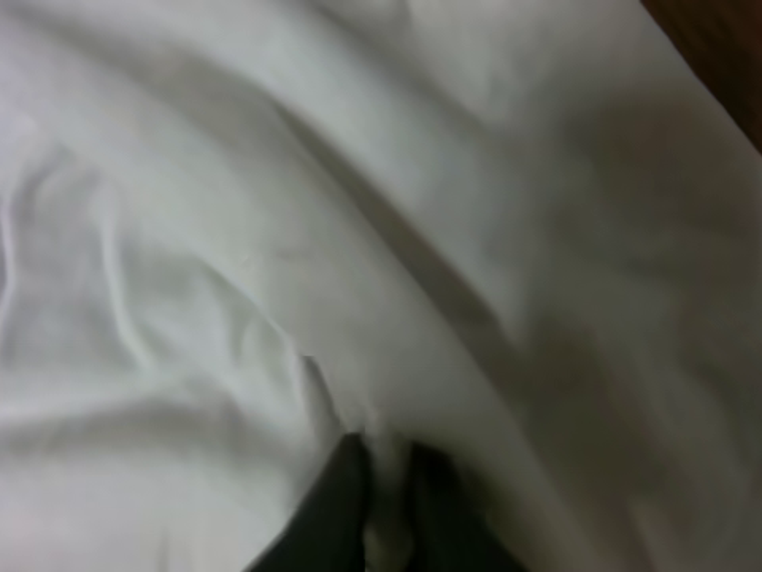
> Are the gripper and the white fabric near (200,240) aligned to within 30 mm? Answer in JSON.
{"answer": false}
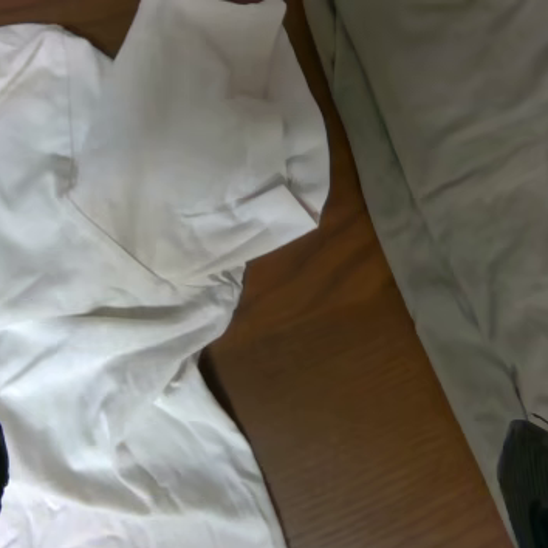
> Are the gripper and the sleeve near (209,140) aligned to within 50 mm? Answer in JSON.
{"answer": true}
